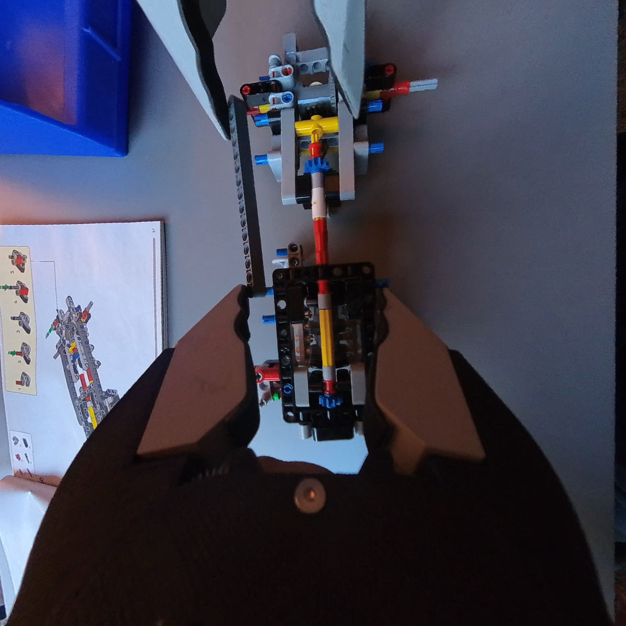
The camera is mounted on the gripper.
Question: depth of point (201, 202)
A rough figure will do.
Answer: 21 centimetres.

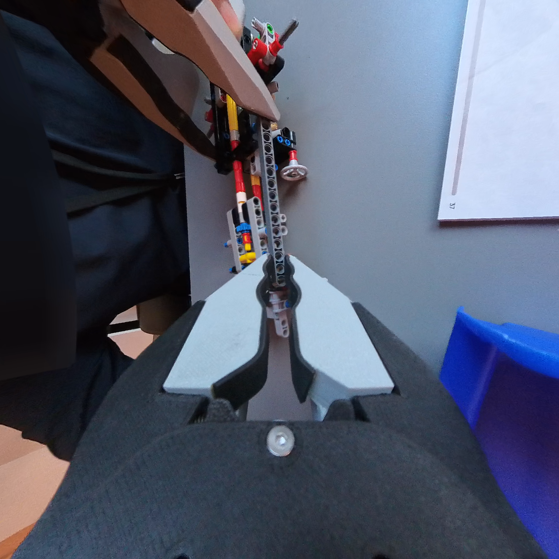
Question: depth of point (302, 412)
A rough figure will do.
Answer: 22 centimetres.

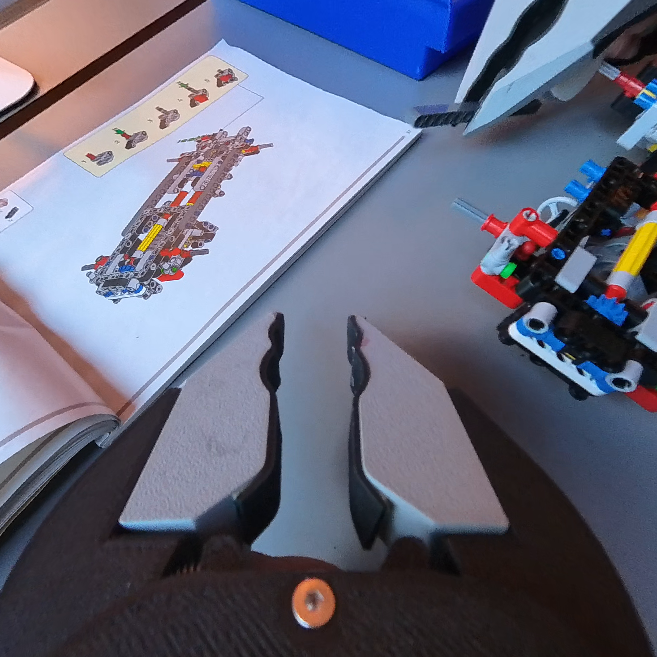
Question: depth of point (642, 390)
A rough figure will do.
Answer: 14 centimetres.

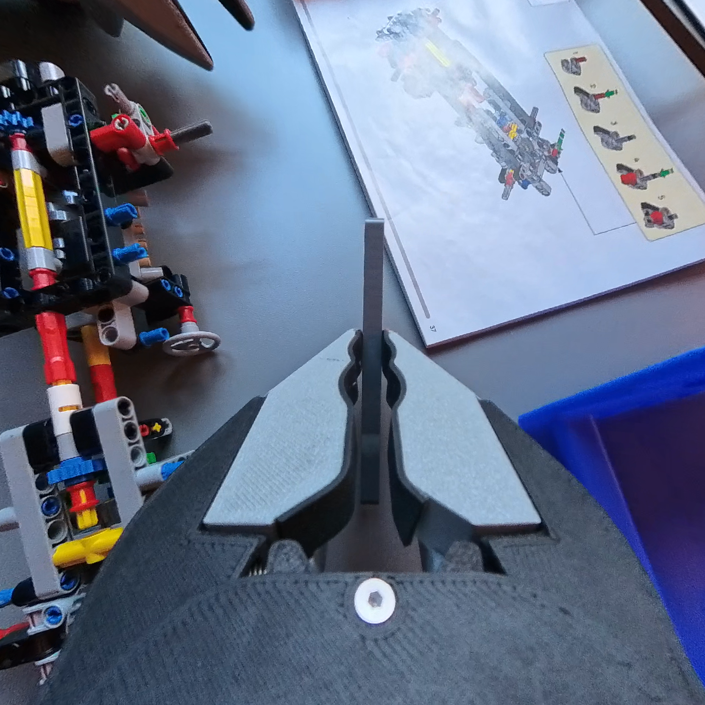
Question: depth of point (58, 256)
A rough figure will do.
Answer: 13 centimetres.

